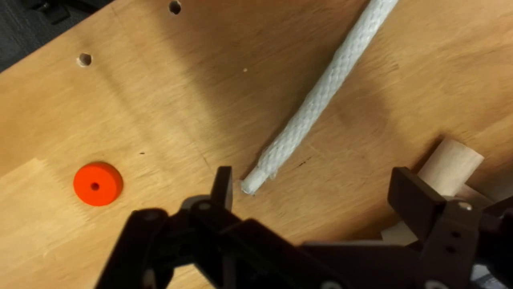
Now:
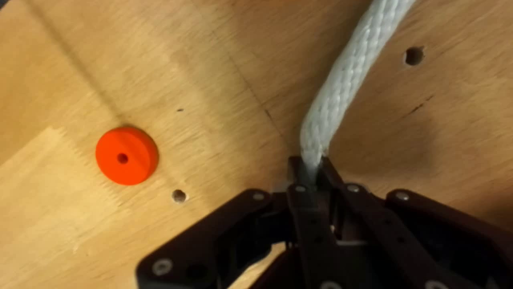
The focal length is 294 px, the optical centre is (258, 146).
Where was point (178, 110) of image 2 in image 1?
[141, 153]
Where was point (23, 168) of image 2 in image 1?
[7, 188]
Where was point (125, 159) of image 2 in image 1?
[96, 187]
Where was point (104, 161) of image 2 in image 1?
[79, 187]
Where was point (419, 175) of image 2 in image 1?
[303, 207]
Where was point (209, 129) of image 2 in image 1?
[162, 167]
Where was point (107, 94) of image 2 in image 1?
[86, 138]
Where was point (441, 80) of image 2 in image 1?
[315, 147]
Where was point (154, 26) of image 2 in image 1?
[127, 95]
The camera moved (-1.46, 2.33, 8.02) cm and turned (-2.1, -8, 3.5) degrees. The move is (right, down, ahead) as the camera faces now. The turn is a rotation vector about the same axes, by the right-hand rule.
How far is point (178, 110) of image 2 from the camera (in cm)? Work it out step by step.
In image 1: (141, 153)
Lens distortion: small
With the camera's turn undone = (141, 153) rotated by (2.1, 8, -3.5) degrees = (187, 148)
Parallax in y = 148 - 110 = 38 px
Pixels from centre = 148 - 146 = 2 px
Depth = (focal length · move down - pixels from centre · move ahead) / parallax = (294 · 2.33 - 2 · 8.02) / 38 = (685.02 - 16.04) / 38 = 668.98 / 38 = 17.6 cm
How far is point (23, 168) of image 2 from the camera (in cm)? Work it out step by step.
In image 1: (7, 188)
Lens distortion: small
With the camera's turn undone = (7, 188) rotated by (2.1, 8, -3.5) degrees = (74, 186)
Parallax in x = 74 - 23 = 51 px
Pixels from centre = 74 - 258 = -184 px
Depth = (focal length · move right - pixels from centre · move ahead) / parallax = (294 · (-1.46) - (-184) · 8.02) / 51 = (-429.24 - (-1475.68)) / 51 = 1046.44 / 51 = 20.5 cm
